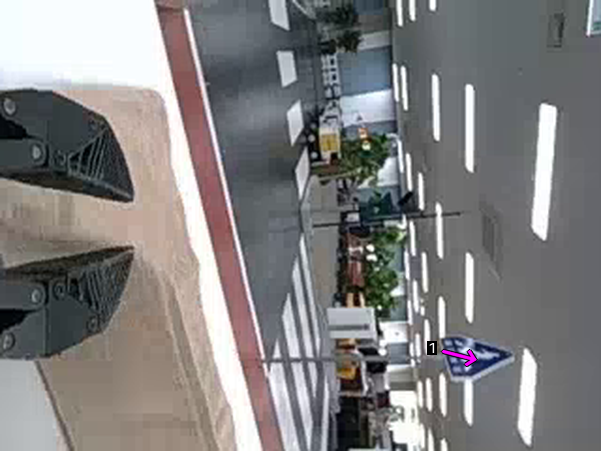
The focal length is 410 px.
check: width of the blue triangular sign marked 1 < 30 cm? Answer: no
